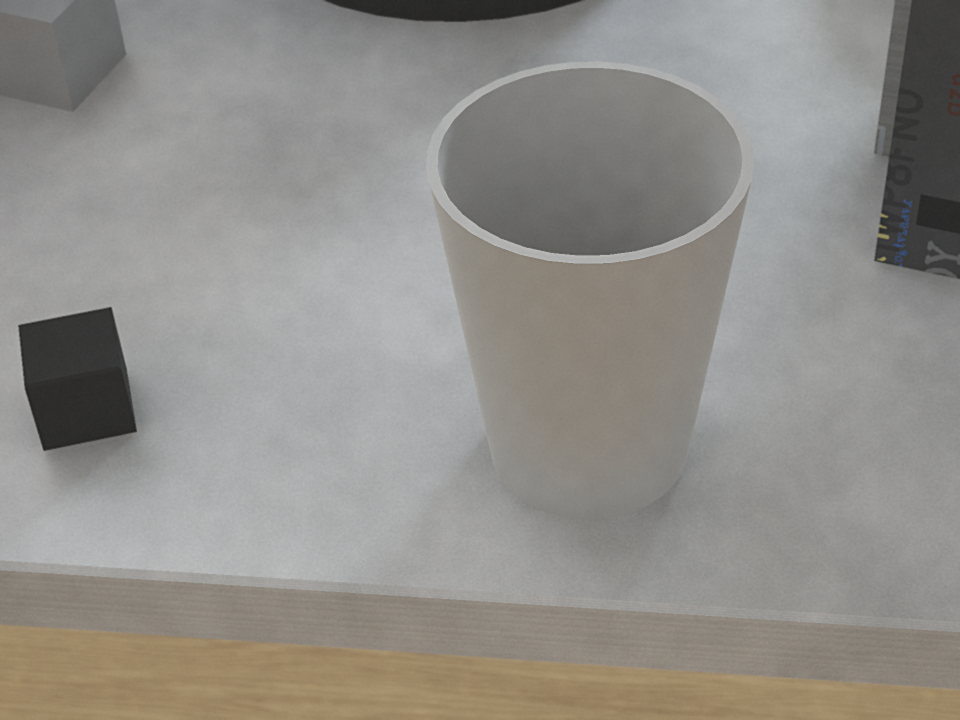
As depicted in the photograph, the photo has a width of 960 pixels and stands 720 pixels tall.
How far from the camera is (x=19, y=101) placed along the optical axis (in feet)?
2.263

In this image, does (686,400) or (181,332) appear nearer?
(686,400)

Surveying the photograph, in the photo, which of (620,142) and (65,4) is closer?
(620,142)

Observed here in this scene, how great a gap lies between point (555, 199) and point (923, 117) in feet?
0.399

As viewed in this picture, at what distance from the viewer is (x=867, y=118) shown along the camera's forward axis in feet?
2.168

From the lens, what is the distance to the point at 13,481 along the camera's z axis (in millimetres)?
549

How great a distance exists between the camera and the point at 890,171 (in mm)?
577

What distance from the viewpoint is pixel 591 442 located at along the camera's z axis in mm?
501

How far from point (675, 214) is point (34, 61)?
277 mm

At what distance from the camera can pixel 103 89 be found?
2.274 ft

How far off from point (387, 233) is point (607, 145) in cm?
12.9

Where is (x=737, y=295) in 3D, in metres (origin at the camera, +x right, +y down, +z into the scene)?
(0.084, -0.021, 0.596)

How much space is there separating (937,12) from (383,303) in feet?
0.644

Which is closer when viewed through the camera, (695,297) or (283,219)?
(695,297)

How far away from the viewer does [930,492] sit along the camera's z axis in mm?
532

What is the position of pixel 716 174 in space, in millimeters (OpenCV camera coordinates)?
(64, -50, 495)

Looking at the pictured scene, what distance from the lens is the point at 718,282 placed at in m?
0.476
